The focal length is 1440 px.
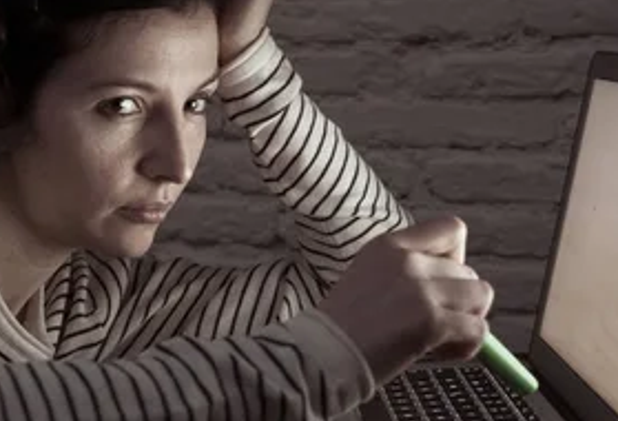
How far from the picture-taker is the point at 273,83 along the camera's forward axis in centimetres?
143

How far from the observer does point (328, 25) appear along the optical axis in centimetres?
172

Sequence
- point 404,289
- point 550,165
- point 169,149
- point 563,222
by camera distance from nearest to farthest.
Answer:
point 404,289 → point 169,149 → point 563,222 → point 550,165

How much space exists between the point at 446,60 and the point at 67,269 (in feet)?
1.85

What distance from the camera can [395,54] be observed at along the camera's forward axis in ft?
5.61

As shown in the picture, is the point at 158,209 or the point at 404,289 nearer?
the point at 404,289

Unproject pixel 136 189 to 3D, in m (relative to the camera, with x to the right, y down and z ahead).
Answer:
(-0.14, -0.02, 1.14)

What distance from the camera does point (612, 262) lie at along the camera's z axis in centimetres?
114

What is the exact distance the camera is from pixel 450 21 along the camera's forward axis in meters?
1.68

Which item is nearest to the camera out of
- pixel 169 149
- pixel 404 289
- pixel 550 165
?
pixel 404 289

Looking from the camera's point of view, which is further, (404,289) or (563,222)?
(563,222)

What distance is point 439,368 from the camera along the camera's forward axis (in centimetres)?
132

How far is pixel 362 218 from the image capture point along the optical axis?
1.45 metres

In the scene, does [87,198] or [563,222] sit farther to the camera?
[563,222]

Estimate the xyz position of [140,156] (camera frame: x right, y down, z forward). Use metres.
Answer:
(-0.13, -0.04, 1.12)

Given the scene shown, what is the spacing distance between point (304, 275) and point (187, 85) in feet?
1.27

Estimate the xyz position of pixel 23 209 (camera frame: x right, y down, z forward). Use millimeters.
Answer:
(-238, -1, 1193)

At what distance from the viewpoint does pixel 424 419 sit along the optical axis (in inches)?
44.2

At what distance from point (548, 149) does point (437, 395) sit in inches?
21.6

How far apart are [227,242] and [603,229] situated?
708mm

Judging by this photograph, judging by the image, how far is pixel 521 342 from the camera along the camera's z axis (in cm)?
171

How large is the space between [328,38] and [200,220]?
28 centimetres
